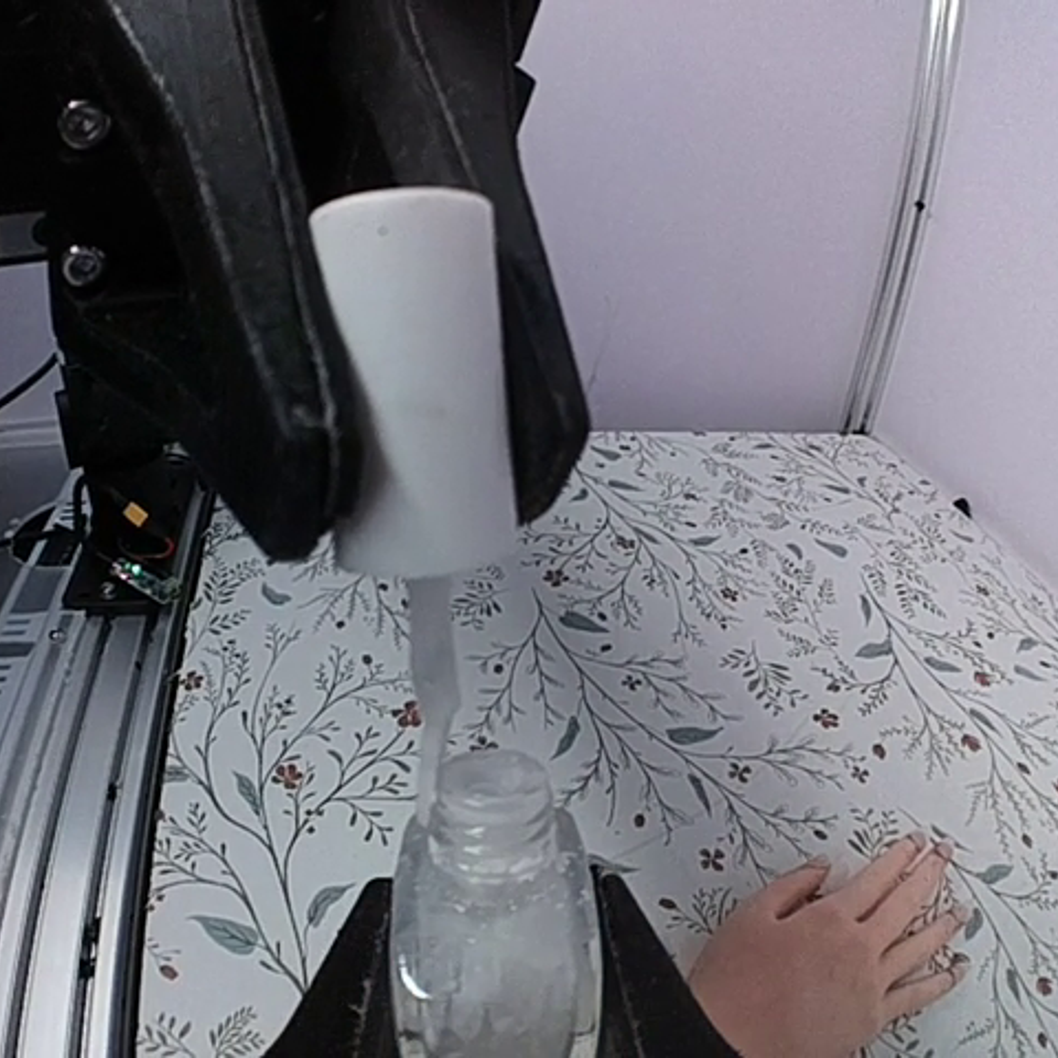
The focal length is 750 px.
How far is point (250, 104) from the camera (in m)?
0.057
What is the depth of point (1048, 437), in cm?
57.5
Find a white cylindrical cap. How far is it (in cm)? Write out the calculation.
Pixel: (406, 254)
Endpoints: (399, 191), (429, 575)
Size in pixels = √((429 - 399)² + (575 - 191)²) = 385 px
Physical size ≈ 3.0 cm
Depth = focal length × physical size / size in pixels = 750 × 3.0 / 385 = 5.8 cm
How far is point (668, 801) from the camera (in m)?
0.361
